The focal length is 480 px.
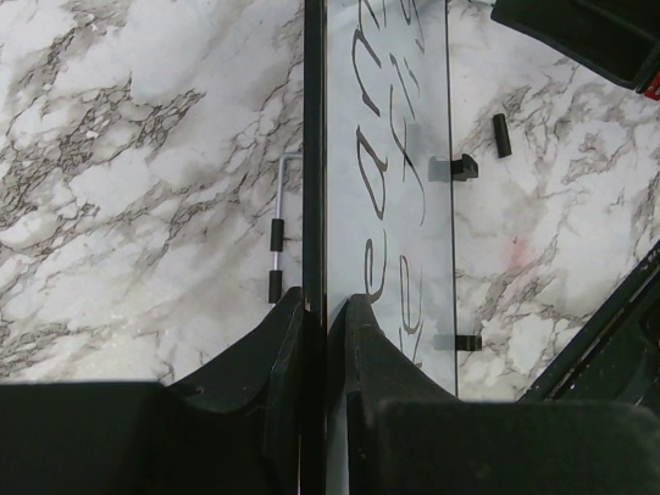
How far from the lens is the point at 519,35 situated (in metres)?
0.465

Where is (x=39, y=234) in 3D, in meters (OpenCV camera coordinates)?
(-0.211, -0.009, 0.351)

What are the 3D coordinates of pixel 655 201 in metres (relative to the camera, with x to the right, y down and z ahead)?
(0.338, -0.047, 0.482)

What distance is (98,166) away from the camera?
1.195ft

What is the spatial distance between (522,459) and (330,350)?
0.091 m

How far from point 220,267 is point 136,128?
12.6 centimetres

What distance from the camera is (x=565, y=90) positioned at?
0.471 meters

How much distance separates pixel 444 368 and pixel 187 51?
1.052ft

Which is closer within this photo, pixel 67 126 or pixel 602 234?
pixel 67 126

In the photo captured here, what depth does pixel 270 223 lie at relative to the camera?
0.388 meters

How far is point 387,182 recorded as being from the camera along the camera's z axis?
200 mm

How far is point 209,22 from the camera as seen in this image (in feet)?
1.294

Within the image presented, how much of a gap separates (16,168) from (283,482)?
357 mm

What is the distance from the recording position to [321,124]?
0.130 meters

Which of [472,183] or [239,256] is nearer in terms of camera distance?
[239,256]

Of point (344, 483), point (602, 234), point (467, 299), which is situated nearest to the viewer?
point (344, 483)

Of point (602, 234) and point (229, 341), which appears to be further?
point (602, 234)

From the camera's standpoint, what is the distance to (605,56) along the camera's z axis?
22.4cm

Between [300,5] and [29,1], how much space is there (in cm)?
21.0

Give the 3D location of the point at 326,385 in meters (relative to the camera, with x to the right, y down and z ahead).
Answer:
(-0.001, 0.033, 0.115)

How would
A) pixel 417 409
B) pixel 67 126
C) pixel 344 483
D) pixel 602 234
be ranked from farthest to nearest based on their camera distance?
pixel 602 234
pixel 67 126
pixel 344 483
pixel 417 409

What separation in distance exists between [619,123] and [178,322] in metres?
0.468

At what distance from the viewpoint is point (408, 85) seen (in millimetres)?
252
